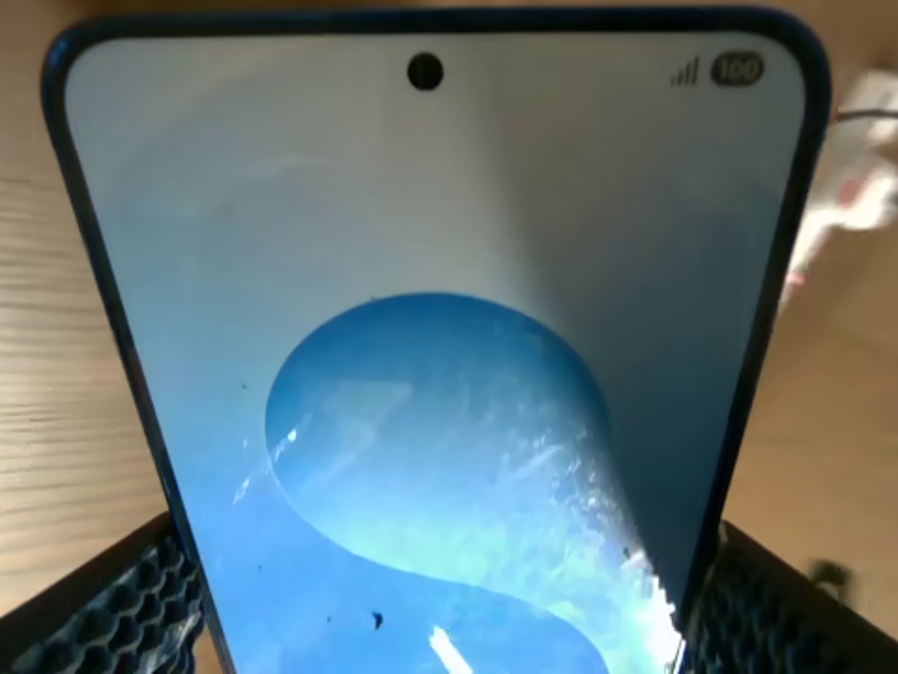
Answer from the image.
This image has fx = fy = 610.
> In gripper coordinates, how is the phone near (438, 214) offset from the fingertips?
Options: 0.1 centimetres left, then 5.5 centimetres up, then 0.6 centimetres back | 0.1 centimetres left, then 5.5 centimetres down, then 0.6 centimetres back
0.1 centimetres left, then 5.5 centimetres up, then 0.6 centimetres back
